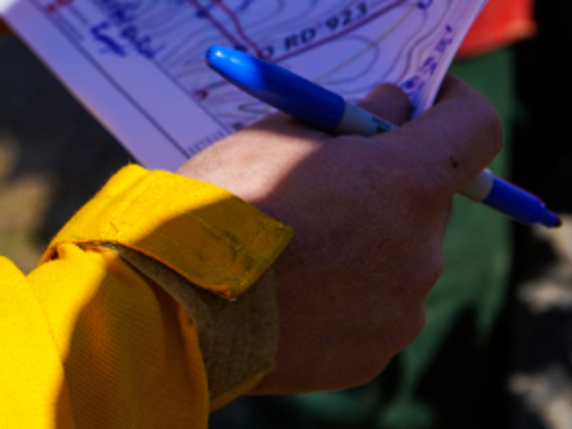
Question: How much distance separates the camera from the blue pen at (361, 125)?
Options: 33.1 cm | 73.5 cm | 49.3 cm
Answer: 49.3 cm

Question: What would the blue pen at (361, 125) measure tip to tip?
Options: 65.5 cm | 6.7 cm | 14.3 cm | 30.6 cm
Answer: 14.3 cm

